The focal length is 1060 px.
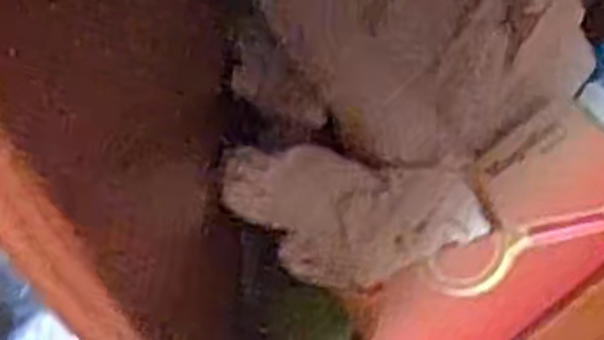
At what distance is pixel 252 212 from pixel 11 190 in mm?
266

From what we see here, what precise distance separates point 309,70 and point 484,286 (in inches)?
5.74

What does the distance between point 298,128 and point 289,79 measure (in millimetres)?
27

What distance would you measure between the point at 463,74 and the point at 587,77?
0.068 metres

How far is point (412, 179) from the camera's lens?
511 millimetres

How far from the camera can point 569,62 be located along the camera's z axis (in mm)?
556

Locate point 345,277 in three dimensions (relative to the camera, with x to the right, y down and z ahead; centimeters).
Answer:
(2.1, 5.1, 50.5)

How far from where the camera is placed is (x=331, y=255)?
0.506m

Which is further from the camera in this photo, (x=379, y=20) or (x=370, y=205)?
(x=379, y=20)

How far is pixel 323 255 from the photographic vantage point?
1.661 ft

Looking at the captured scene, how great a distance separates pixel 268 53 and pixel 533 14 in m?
0.140

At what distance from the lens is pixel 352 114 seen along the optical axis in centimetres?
55.3

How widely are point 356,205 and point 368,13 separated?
0.118 m

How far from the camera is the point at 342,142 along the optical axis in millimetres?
553

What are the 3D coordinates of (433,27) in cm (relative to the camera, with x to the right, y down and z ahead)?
(7.0, -7.6, 56.6)

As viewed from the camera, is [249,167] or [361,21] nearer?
[249,167]

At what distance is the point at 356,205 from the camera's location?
0.508m

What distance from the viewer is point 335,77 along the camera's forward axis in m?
0.556

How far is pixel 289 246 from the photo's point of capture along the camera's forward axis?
1.659ft

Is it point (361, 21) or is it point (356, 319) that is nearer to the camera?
point (356, 319)

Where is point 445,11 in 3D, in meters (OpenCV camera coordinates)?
(0.077, -0.085, 0.564)
